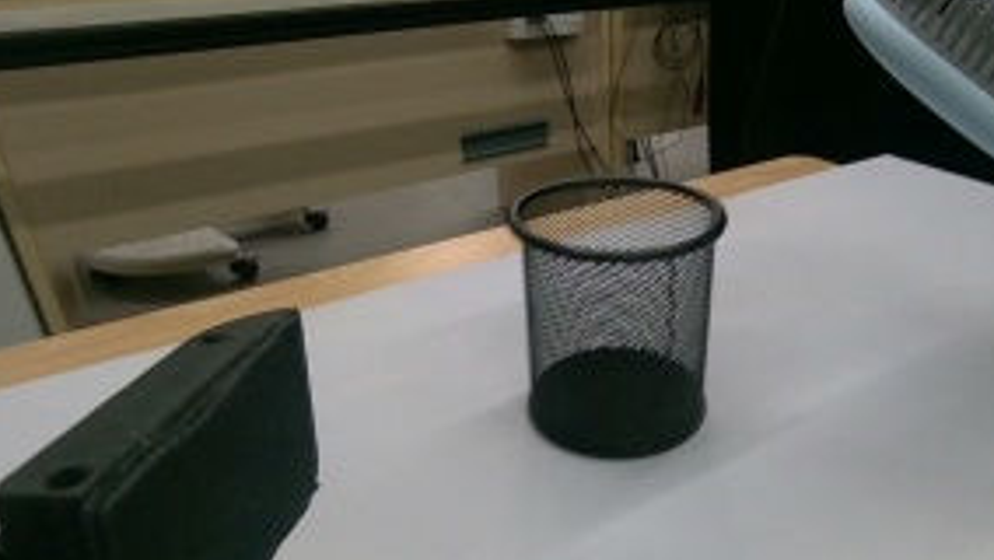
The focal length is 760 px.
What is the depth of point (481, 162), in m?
1.65
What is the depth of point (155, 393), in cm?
7.1
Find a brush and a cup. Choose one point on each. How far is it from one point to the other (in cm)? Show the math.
Brush: pixel (957, 40), depth ≈ 28.5 cm
Cup: pixel (586, 215), depth ≈ 34.7 cm
Gap in the image plane ≈ 15.2 cm
Depth gap = 34.7 - 28.5 = 6.2 cm
Straight-line distance = √(gap in the image plane² + depth gap²) = √(15.2² + 6.2²) = 16.4 cm
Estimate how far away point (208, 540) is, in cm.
7.0
